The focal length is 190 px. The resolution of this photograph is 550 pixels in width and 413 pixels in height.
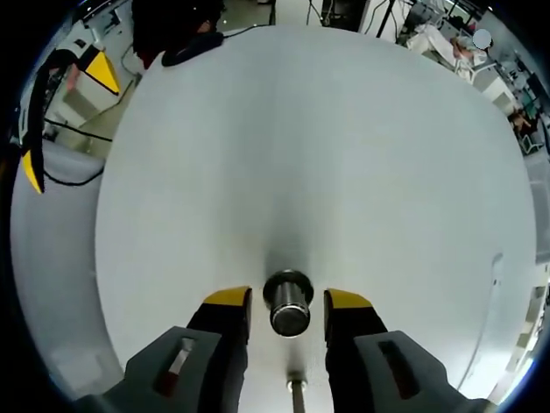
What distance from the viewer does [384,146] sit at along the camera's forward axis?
158mm

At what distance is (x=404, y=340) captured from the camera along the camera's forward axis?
0.142 feet

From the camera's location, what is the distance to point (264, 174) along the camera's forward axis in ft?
0.510

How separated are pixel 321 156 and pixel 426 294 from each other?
17.5 centimetres

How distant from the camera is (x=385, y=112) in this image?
16.7 cm

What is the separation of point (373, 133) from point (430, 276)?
159 millimetres

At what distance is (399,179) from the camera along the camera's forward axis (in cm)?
15.0

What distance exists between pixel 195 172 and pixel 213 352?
149 mm

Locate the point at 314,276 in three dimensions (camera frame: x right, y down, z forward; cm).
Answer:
(3.1, 5.5, 13.6)

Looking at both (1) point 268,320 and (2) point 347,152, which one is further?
(2) point 347,152

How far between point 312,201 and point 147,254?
6.39 inches

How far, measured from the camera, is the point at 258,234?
0.476ft

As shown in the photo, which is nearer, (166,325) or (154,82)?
(166,325)

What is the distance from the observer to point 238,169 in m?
0.158

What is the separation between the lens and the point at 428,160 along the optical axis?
0.503ft

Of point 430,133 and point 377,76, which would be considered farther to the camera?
point 377,76

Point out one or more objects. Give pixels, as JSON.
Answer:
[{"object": "small bolt", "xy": [293, 394]}]

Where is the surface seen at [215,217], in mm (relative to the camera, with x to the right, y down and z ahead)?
(-50, 9, 150)
